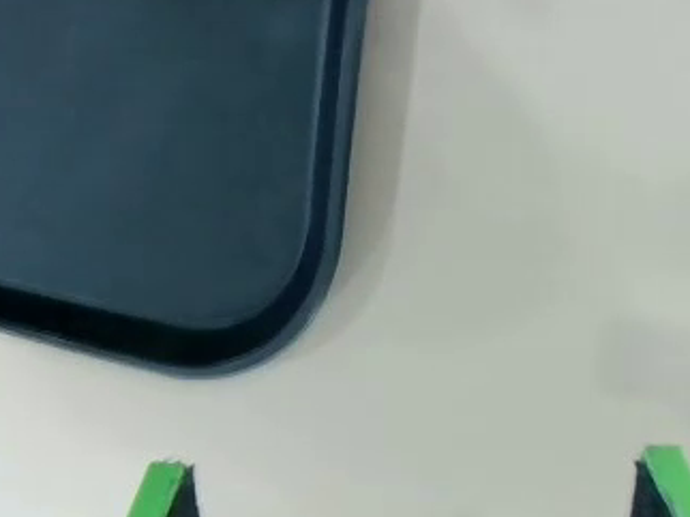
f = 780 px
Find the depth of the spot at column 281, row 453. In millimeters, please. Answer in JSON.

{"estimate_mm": 277}

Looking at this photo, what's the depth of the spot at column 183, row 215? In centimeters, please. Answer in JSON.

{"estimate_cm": 25.7}

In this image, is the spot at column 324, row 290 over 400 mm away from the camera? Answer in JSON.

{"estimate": false}

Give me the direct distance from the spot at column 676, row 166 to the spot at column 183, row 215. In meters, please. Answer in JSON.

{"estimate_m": 0.158}

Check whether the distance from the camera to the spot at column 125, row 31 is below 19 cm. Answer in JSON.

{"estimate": false}

